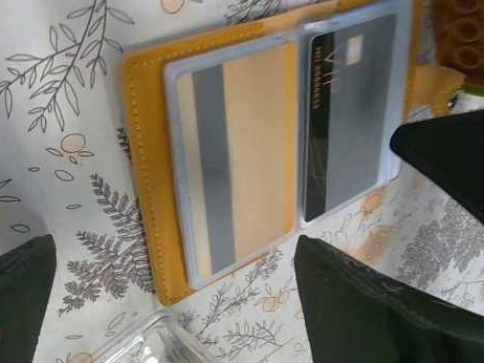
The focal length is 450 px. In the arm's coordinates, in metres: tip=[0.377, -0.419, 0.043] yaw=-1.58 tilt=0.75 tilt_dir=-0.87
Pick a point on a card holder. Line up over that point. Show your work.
Card holder: at (219, 91)
Going straight down, the gripper lands at: (143, 223)
Error right in the picture: about 0.029 m
Error up in the picture: about 0.045 m
Picture right, in the arm's axes = (cos(yaw), sin(yaw)) = (cos(-1.58), sin(-1.58)) = (-0.009, -1.000)
Picture up, in the arm's axes = (-sin(yaw), cos(yaw)) = (1.000, -0.009)
Move = error right * picture right + error up * picture up = 0.029 * (-0.009, -1.000) + 0.045 * (1.000, -0.009) = (0.045, -0.029) m
Target = tip + move = (0.377, -0.419) + (0.045, -0.029) = (0.422, -0.448) m
Distance to move = sqrt(0.045^2 + (-0.029)^2) = 0.054 m
Lined up already (within 0.02 m)? 0.054 >= 0.02, so no
